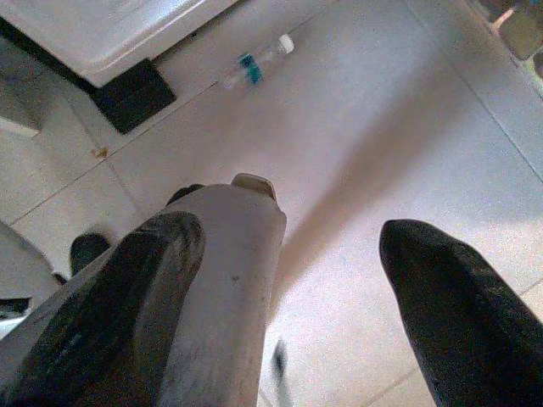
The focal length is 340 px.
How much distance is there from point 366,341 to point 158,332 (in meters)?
0.600

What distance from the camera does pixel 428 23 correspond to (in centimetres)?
59.5

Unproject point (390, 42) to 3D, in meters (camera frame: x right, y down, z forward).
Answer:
(0.205, -0.271, 0.591)

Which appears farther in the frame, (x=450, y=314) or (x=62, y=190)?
(x=62, y=190)

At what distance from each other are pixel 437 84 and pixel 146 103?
1.644ft

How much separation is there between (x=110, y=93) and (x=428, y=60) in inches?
21.33

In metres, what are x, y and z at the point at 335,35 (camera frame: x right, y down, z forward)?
(0.109, -0.282, 0.589)

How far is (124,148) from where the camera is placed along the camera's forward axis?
1.930ft

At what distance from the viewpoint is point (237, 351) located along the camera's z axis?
101mm

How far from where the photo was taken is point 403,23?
59.3 centimetres

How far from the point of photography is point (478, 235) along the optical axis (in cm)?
59.2

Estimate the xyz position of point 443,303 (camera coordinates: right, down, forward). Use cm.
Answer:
(3.5, 2.1, 7.1)

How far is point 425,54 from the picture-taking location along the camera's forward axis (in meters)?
0.593

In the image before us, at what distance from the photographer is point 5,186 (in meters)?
0.599

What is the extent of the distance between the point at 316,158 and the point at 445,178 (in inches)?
8.86

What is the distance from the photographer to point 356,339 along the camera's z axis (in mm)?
598

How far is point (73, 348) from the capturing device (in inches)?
2.22

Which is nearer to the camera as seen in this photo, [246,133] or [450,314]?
[450,314]

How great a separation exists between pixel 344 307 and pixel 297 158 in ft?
0.889

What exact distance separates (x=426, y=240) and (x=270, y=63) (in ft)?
1.840
